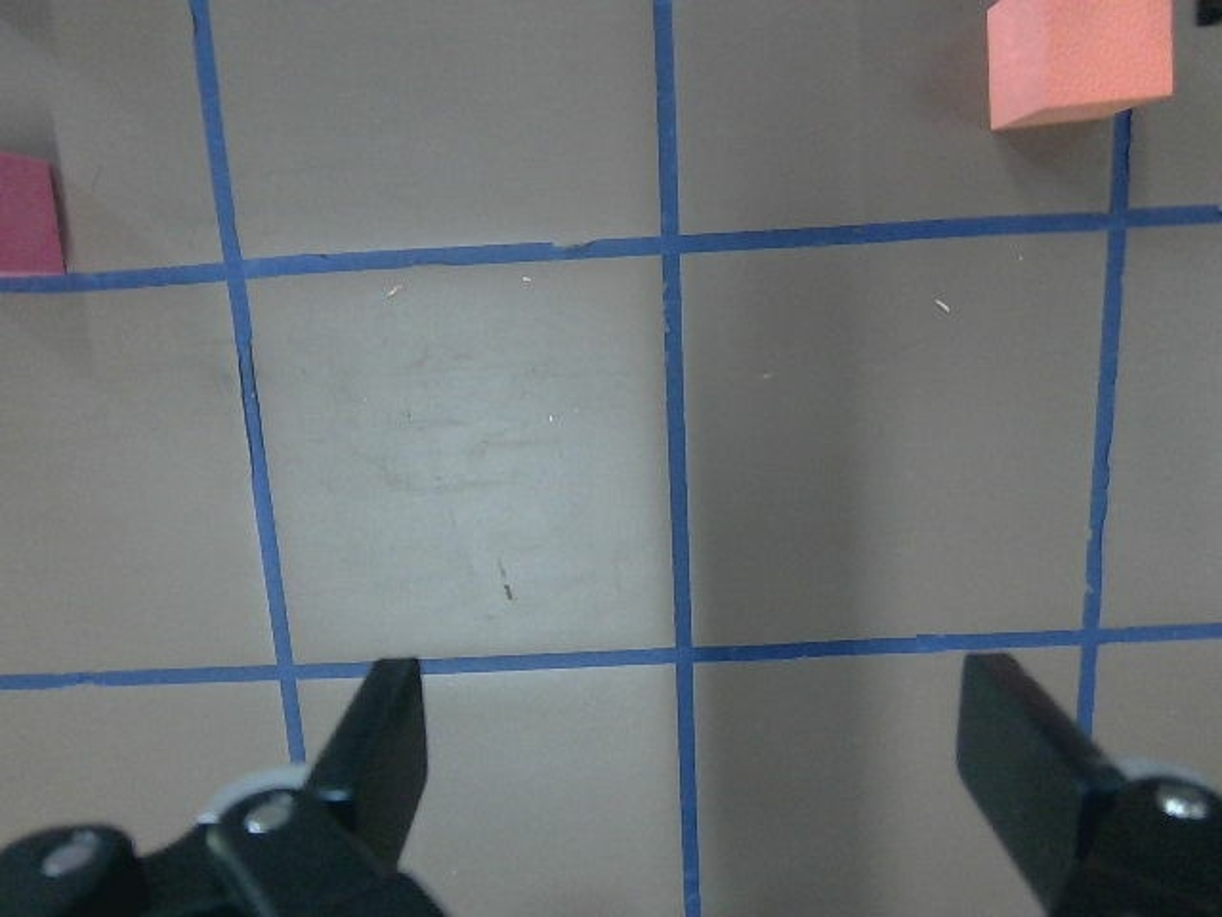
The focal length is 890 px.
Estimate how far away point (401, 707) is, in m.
0.127
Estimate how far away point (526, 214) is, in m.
0.468
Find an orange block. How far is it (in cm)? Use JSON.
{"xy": [1066, 58], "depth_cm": 39.8}
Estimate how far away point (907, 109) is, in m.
0.462
